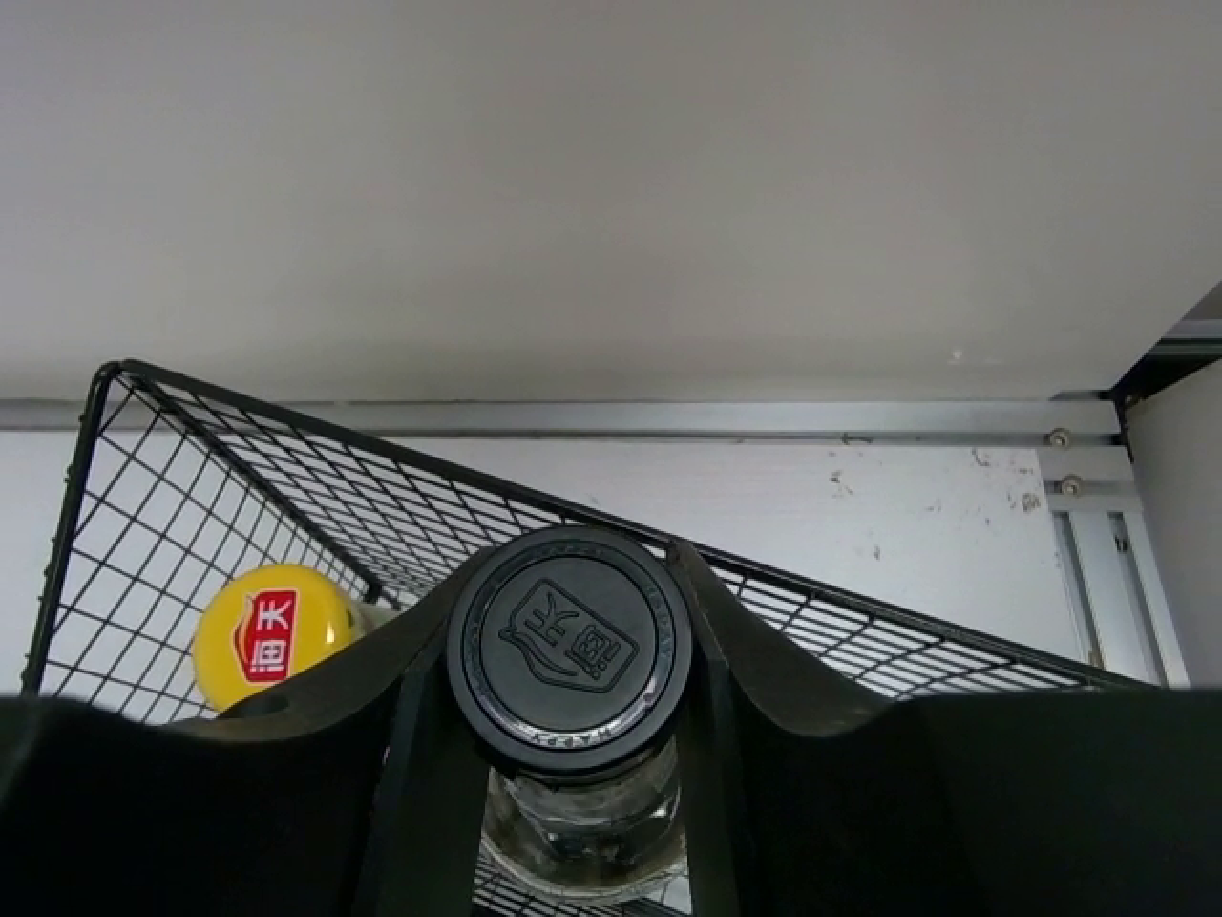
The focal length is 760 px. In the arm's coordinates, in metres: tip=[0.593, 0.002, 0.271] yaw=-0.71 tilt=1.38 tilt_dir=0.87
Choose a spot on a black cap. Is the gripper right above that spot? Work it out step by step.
Black cap: at (569, 650)
Spot straight below the gripper: (623, 744)
Error right in the picture ≈ 0.001 m
Error up in the picture ≈ -0.031 m (as if seen from straight overhead; perspective puts the point's pixel above the landing spot)
Picture right, in the arm's axes = (cos(yaw), sin(yaw)) = (cos(-0.71), sin(-0.71)) = (0.758, -0.652)
Picture up, in the arm's axes = (-sin(yaw), cos(yaw)) = (0.652, 0.758)
Move = error right * picture right + error up * picture up = 0.001 * (0.758, -0.652) + (-0.031) * (0.652, 0.758) = (-0.019, -0.024) m
Goal = tip + move = (0.593, 0.002) + (-0.019, -0.024) = (0.574, -0.022) m
Distance to move = sqrt((-0.019)^2 + (-0.024)^2) = 0.031 m
Lined up (within 0.02 m)? 0.031 >= 0.02, so no
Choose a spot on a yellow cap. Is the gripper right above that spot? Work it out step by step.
Yellow cap: at (277, 637)
Spot straight below the gripper: (623, 744)
Error right in the picture ≈ -0.065 m
Error up in the picture ≈ -0.012 m (as if seen from straight overhead; perspective puts the point's pixel above the landing spot)
Picture right, in the arm's axes = (cos(yaw), sin(yaw)) = (cos(-0.71), sin(-0.71)) = (0.758, -0.652)
Picture up, in the arm's axes = (-sin(yaw), cos(yaw)) = (0.652, 0.758)
Move = error right * picture right + error up * picture up = -0.065 * (0.758, -0.652) + (-0.012) * (0.652, 0.758) = (-0.057, 0.033) m
Goal = tip + move = (0.593, 0.002) + (-0.057, 0.033) = (0.536, 0.035) m
Distance to move = sqrt((-0.057)^2 + 0.033^2) = 0.066 m
Lined up (within 0.02 m)? 0.066 >= 0.02, so no
